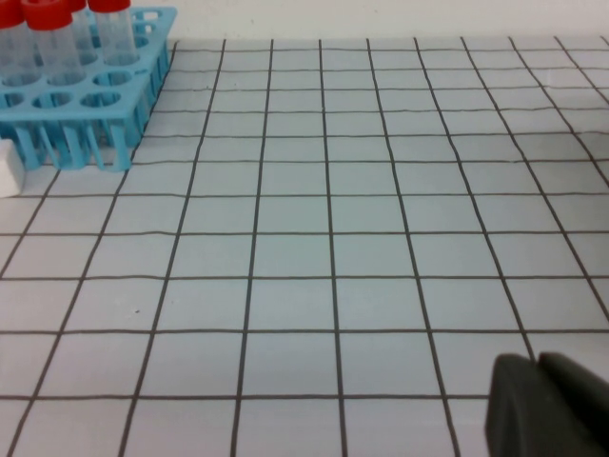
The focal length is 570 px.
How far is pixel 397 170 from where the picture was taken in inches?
15.48

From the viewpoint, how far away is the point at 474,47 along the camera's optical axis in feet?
1.779

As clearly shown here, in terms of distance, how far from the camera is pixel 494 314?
0.298 m

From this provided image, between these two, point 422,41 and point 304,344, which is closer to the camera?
point 304,344

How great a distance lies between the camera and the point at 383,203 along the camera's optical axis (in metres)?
0.367

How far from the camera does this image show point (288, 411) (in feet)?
0.834

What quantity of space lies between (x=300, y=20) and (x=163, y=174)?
9.58 inches

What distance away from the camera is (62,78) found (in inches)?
15.24

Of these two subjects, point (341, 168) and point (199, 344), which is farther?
point (341, 168)

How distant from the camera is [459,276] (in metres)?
0.318

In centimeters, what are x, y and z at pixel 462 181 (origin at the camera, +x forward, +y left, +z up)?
(38.5, -11.0, 3.7)

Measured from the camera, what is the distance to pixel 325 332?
0.942 ft

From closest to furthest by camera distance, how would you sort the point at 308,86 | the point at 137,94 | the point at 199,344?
1. the point at 199,344
2. the point at 137,94
3. the point at 308,86

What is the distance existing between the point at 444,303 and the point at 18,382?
0.689ft

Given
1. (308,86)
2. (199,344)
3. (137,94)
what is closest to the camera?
(199,344)

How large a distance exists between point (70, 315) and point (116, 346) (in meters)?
0.033

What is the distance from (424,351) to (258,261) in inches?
4.10

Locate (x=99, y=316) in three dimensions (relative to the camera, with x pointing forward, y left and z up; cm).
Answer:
(29.2, 10.0, -4.1)

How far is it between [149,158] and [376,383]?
22.7 centimetres

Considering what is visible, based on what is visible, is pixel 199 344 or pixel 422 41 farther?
pixel 422 41

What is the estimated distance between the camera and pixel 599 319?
0.974ft

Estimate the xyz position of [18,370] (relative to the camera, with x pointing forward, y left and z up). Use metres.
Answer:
(0.267, 0.128, -0.062)

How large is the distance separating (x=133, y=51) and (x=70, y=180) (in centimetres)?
10.3
